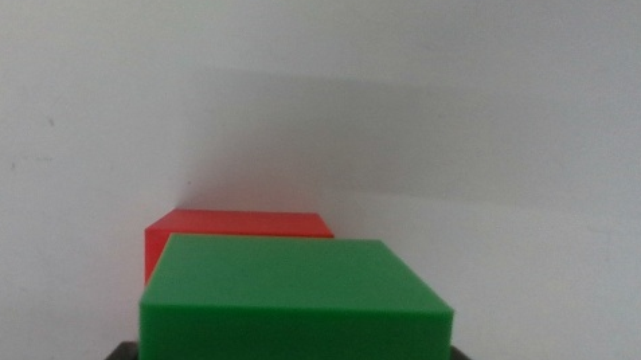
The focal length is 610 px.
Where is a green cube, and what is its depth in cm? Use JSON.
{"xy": [297, 325], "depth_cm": 10.2}
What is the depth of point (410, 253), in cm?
21.2
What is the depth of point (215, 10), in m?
0.20
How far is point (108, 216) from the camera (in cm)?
21.3
